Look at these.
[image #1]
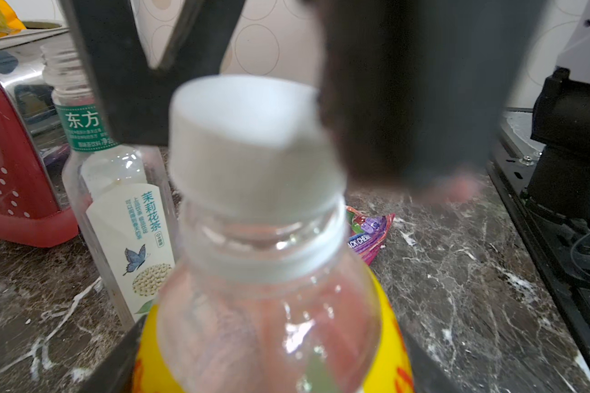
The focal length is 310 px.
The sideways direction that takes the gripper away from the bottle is right.
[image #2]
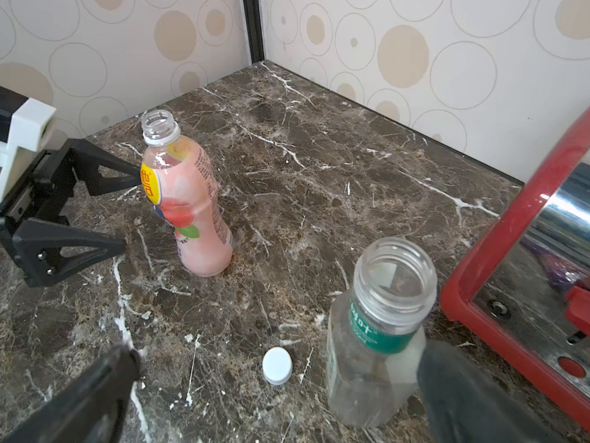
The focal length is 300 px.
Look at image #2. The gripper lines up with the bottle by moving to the left.
